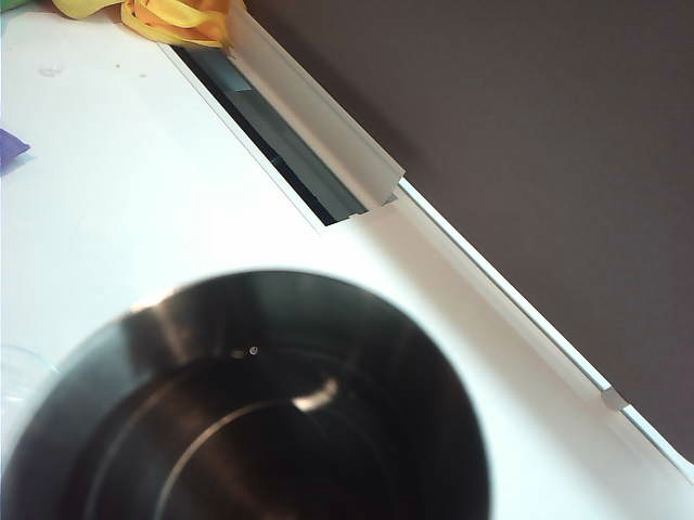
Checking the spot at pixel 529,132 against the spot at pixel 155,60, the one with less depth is the spot at pixel 529,132.
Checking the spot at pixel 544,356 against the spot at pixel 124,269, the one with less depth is the spot at pixel 124,269.
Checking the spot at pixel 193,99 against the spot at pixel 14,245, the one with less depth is the spot at pixel 14,245.
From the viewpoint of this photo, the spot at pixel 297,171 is twenty-three inches away.
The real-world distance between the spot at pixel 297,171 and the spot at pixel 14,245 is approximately eleven inches.
